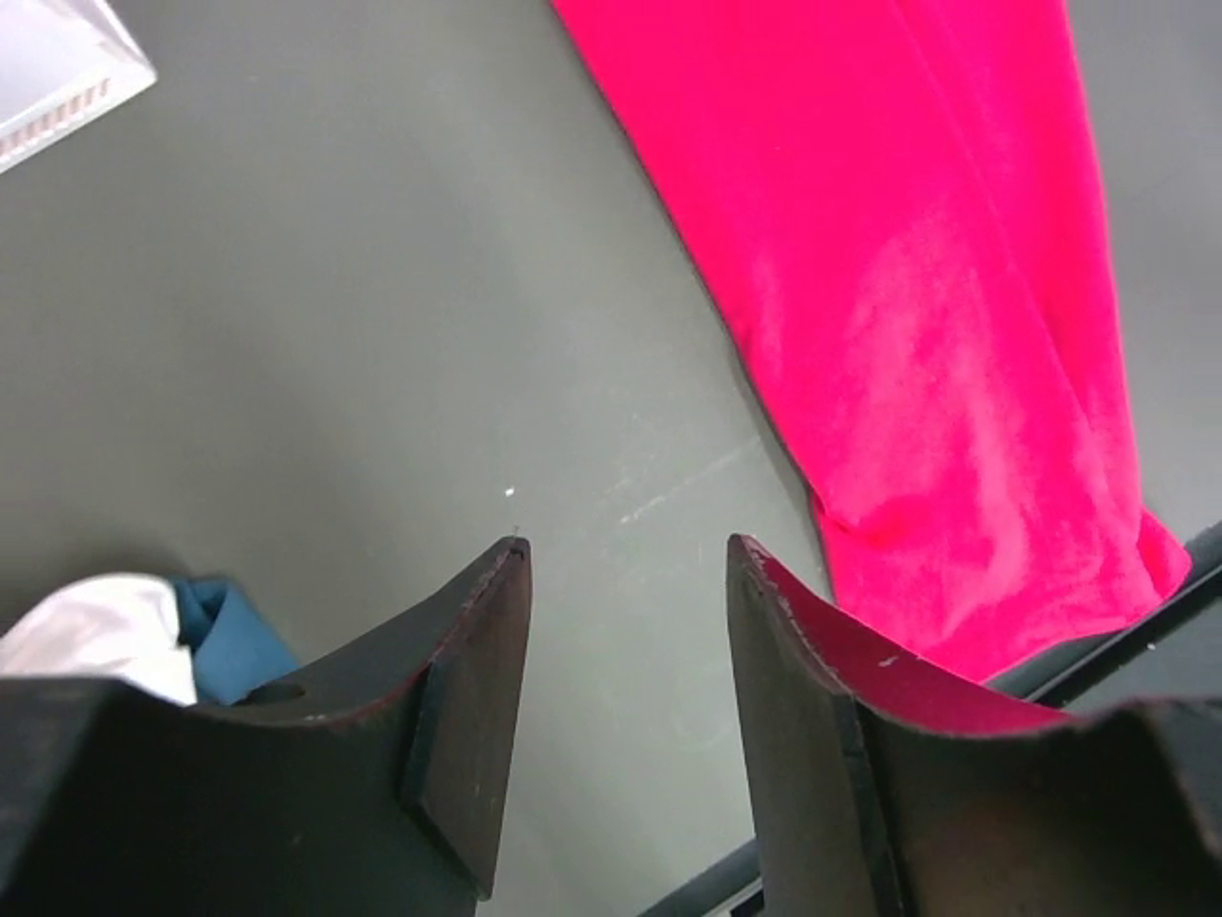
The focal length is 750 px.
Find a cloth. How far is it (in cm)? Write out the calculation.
Pixel: (871, 170)
Edge pixels: (744, 359), (1101, 188)
Span in the image = sqrt((1101 - 744)^2 + (359 - 188)^2) = 396 px
Physical span ≈ 18.3 cm
Distance = focal length * physical span / span in the image = 750 * 18.3 / 396 = 34.7 cm
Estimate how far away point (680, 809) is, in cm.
38.3
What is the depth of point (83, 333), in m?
0.306
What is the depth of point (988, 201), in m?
0.342
